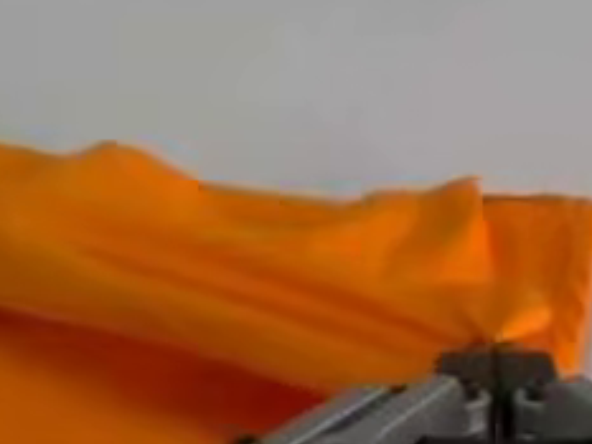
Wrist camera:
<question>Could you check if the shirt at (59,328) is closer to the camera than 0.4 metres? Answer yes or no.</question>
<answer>Yes.</answer>
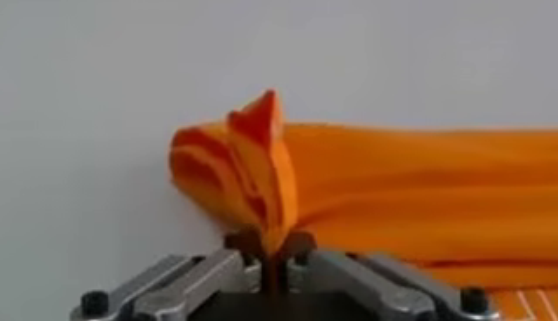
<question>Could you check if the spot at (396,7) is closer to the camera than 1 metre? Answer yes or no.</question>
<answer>Yes.</answer>
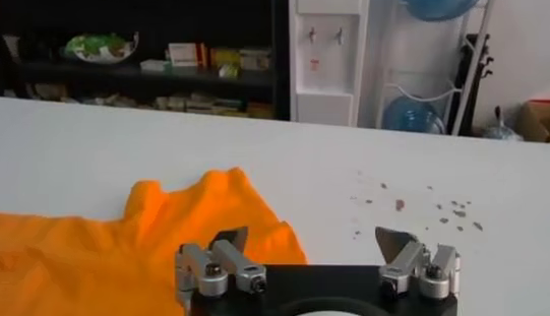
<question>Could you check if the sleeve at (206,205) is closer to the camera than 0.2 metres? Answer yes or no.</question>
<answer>No.</answer>
